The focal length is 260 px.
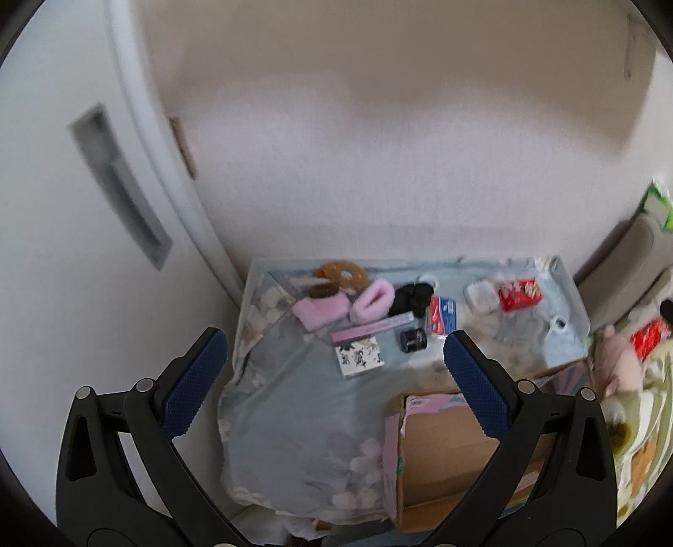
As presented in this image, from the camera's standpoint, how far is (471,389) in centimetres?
7.7

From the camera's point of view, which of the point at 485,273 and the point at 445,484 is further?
the point at 485,273

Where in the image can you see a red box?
(519, 290)

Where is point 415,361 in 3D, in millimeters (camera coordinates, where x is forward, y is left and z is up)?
(364, -125, -127)

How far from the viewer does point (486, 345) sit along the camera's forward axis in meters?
0.364

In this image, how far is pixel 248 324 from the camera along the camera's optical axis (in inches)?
16.30

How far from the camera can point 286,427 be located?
313mm

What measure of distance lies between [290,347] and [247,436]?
0.157 metres

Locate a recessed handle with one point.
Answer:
(120,185)

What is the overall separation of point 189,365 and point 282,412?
0.980 feet

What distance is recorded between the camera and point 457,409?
30.8cm

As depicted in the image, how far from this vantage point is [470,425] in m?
0.290

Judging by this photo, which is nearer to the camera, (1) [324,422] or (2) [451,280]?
(1) [324,422]

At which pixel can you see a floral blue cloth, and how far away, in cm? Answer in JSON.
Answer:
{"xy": [294, 404], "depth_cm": 33.5}

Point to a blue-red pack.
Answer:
[442,314]

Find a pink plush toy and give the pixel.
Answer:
(618, 361)

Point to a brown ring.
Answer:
[342,272]

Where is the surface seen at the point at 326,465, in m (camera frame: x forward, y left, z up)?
(0.281, 0.009, -0.253)

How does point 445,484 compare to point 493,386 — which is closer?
point 493,386

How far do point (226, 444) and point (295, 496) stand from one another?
122 mm

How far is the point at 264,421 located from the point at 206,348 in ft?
0.970

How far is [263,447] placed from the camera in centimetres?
29.3

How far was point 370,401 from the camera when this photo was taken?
0.333m
